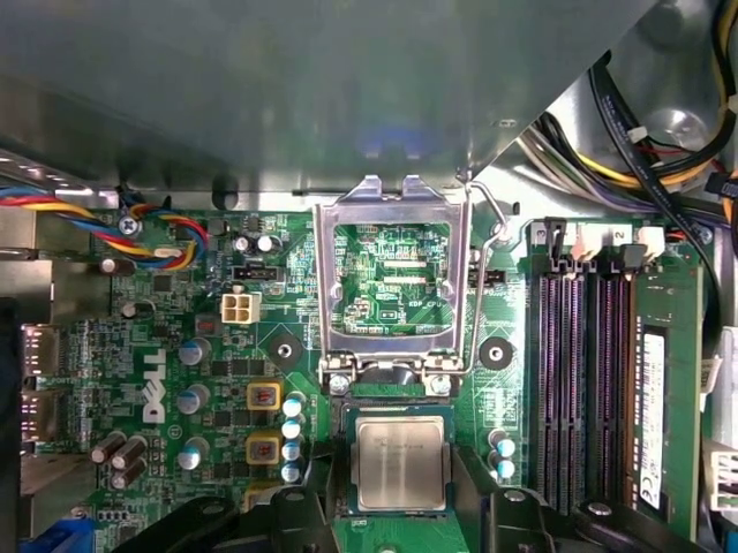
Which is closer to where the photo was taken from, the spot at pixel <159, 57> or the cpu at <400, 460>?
spot at pixel <159, 57>

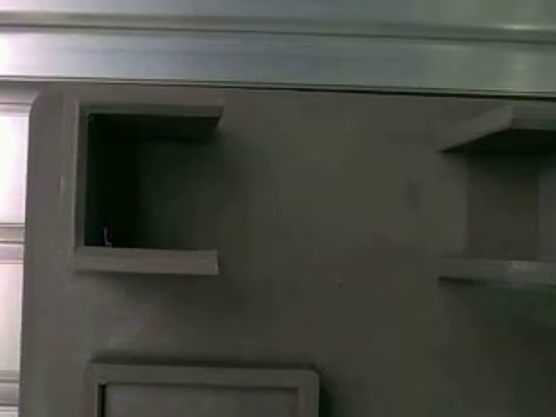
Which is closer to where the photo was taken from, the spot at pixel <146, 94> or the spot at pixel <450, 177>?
spot at pixel <146, 94>

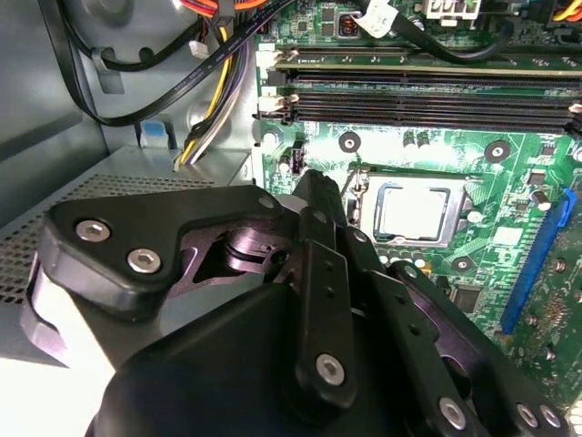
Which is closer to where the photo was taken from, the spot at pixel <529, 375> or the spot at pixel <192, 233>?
spot at pixel <192, 233>

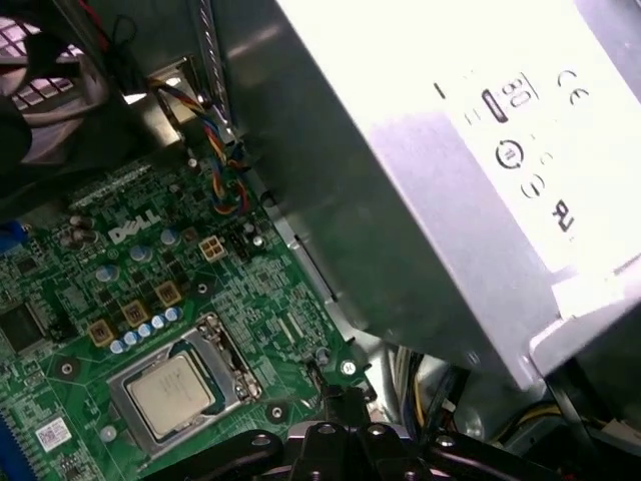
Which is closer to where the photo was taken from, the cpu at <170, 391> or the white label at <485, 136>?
white label

